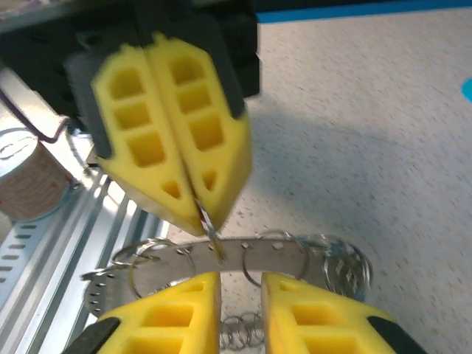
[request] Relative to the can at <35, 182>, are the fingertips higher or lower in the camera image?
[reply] Lower
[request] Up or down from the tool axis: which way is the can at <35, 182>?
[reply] Down
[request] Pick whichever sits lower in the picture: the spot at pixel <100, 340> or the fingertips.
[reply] The spot at pixel <100, 340>
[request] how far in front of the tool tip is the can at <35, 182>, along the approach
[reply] 0.173 m
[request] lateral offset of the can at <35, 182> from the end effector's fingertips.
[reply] Left 0.194 m
